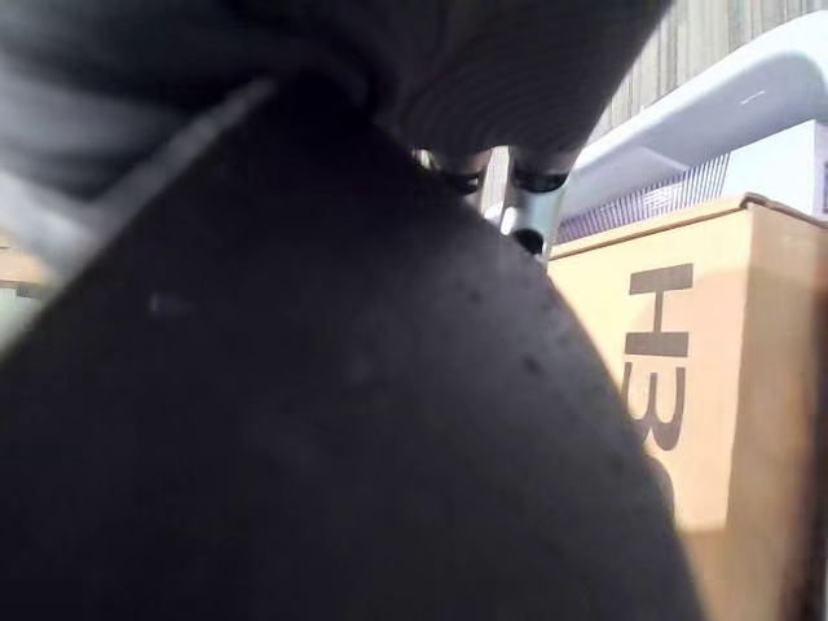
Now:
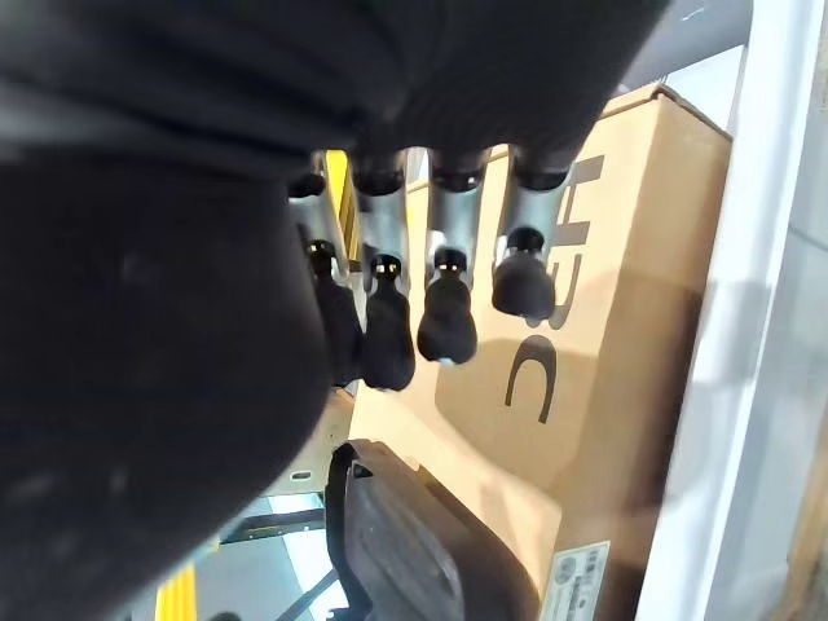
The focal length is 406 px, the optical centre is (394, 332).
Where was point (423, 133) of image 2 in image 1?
on the gripper
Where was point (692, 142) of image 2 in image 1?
[793, 247]
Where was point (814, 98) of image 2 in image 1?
out of view
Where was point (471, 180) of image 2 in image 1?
on the gripper
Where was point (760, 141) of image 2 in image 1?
out of view
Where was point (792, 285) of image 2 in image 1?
out of view
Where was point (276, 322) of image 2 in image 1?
on the gripper
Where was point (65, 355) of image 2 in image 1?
on the gripper
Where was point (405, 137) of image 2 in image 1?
on the gripper
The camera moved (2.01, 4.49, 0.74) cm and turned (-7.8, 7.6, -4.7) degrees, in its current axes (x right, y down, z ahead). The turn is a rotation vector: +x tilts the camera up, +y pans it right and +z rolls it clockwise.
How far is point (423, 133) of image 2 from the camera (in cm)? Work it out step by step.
In image 1: it moves with the camera, so can't triangulate
Estimated depth ~ 7.9 cm
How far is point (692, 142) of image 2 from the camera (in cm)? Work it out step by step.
In image 1: (793, 247)
Lens distortion: small
Without the rotation = (793, 247) rotated by (7.8, -7.6, 4.7) degrees = (716, 229)
Parallax in y = 229 - 142 = 87 px
Pixels from centre = 229 - 332 = -103 px
Depth = (focal length * move down - pixels from centre * move ahead) / parallax = (406 * 4.49 - (-103) * 0.74) / 87 = (1822.94 - (-76.22)) / 87 = 1899.16 / 87 = 21.8 cm
